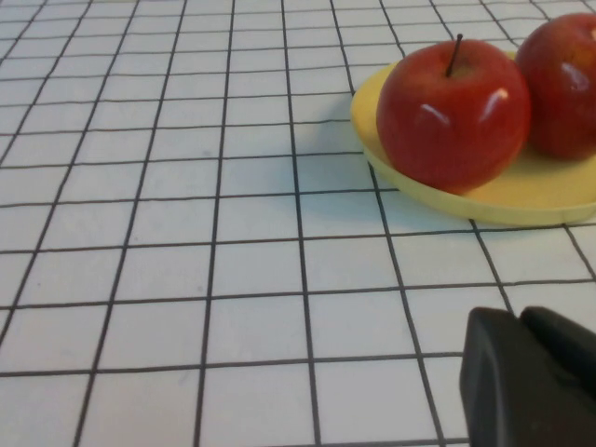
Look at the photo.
Of the two, the yellow plate near x=521, y=199 and the spot at pixel x=161, y=427, which is closest to the camera?
the spot at pixel x=161, y=427
Of the two, the apples near x=453, y=112 and the spot at pixel x=95, y=416, which is closest to the camera?
the spot at pixel x=95, y=416
Of the two, the spot at pixel x=318, y=184 and the spot at pixel x=335, y=421, which is closest to the camera?
the spot at pixel x=335, y=421
How far would I have to move to get from the spot at pixel x=222, y=243 to the apples near x=453, y=112 in a straight line? No need to be exact.
~140 millimeters
Say how far the spot at pixel x=95, y=416 is from the yellow plate near x=521, y=199. No need to be exact.
~251 millimeters
What's the depth to the spot at pixel x=33, y=264? No need to be exact.
~306 millimeters
